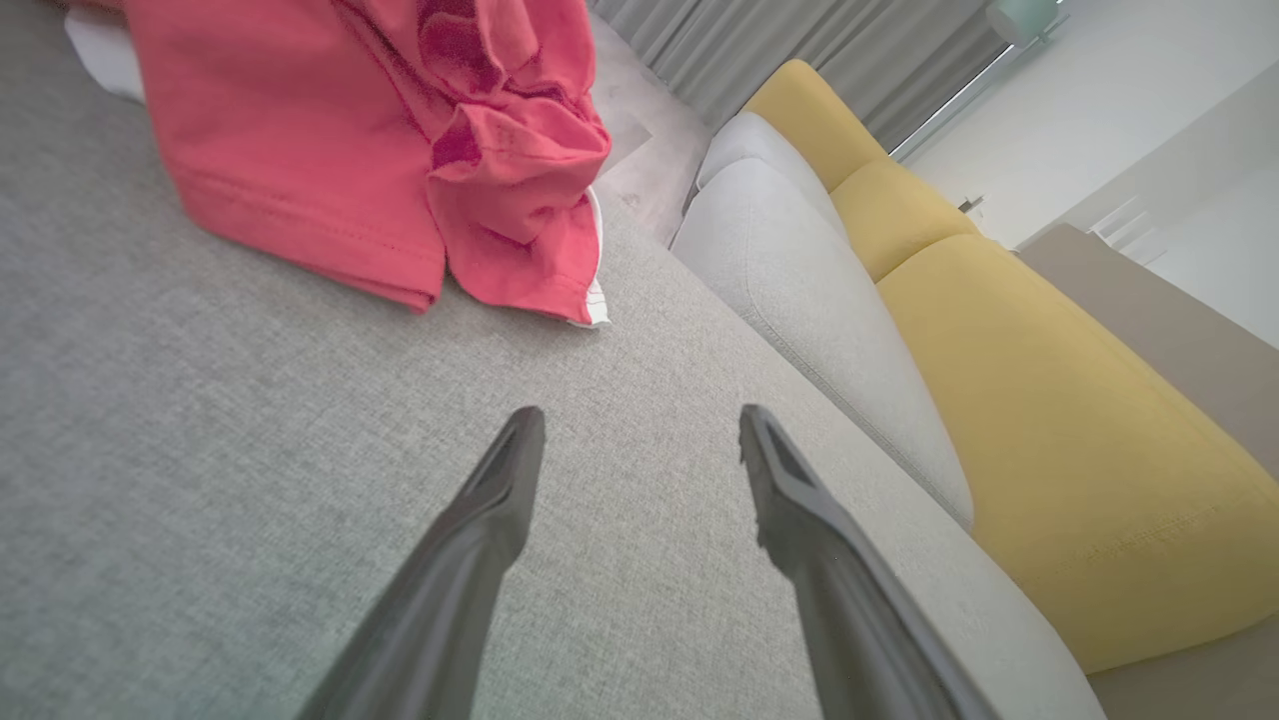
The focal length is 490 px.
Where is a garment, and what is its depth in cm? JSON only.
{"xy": [399, 129], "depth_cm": 17.1}
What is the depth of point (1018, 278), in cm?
115.1
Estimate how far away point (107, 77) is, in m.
0.152
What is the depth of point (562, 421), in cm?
19.5
